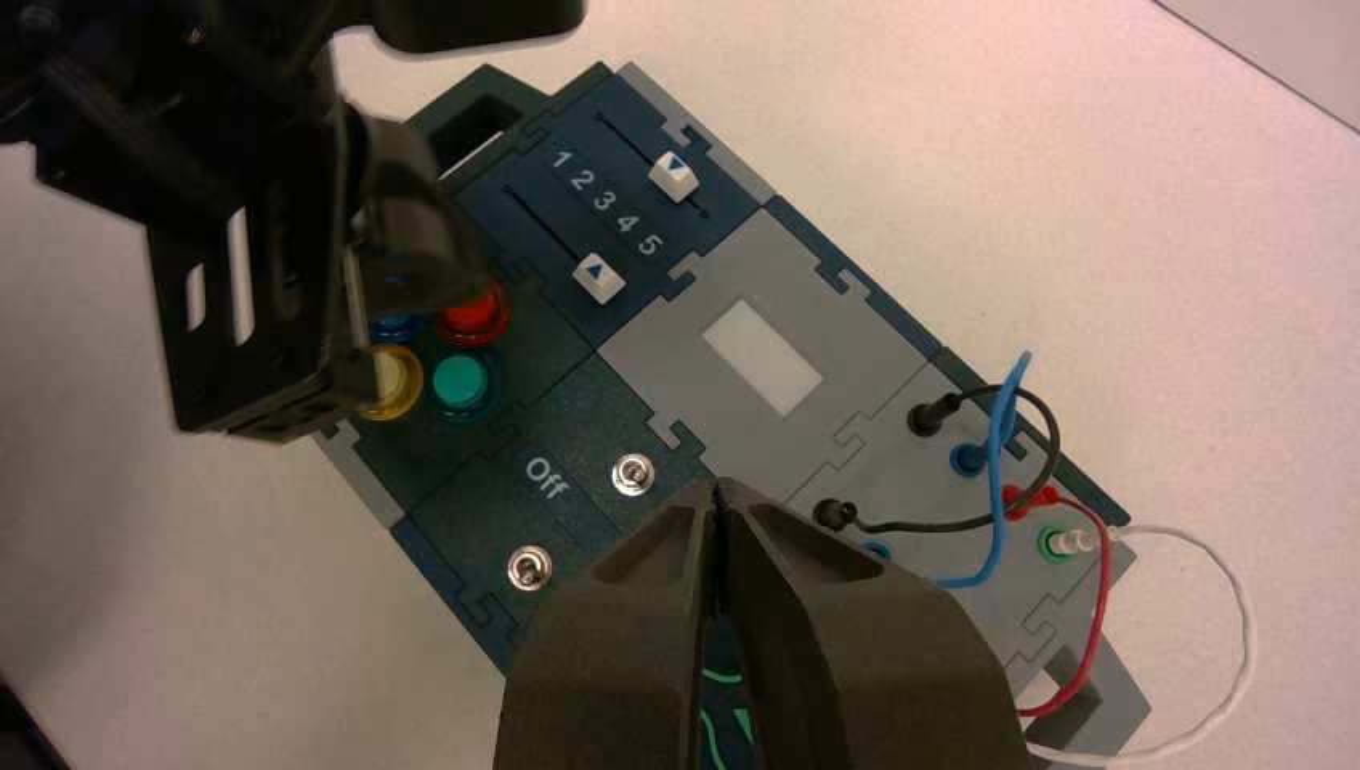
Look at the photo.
Judging by the image, how wide do you think the teal button is? [centimeters] A rough figure will do.
=> 2 centimeters
What depth does the camera see the teal button at? [centimeters] A rough figure will do.
=> 27 centimeters
